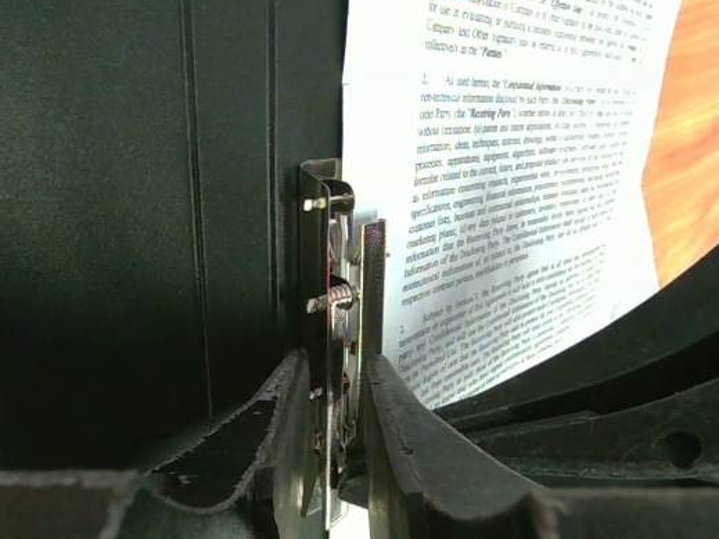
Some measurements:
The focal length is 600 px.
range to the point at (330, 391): 152 mm
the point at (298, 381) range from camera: 123 mm
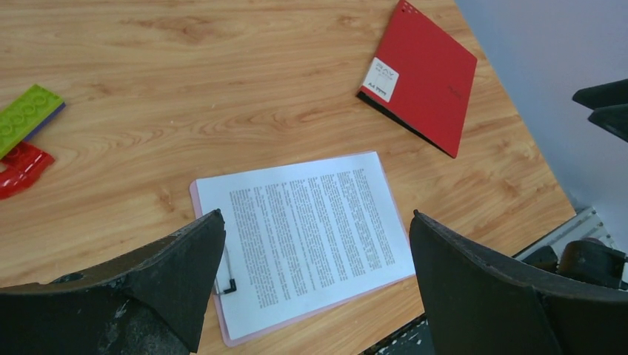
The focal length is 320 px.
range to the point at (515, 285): 72 mm
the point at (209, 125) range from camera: 470 mm
